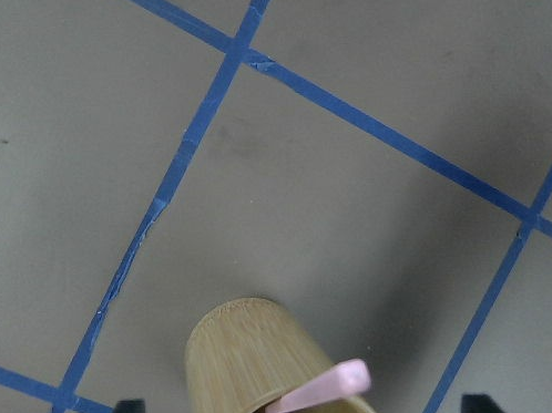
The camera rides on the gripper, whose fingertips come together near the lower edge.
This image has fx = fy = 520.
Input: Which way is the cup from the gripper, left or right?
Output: Left.
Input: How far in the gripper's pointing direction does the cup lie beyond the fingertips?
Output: 90 millimetres.
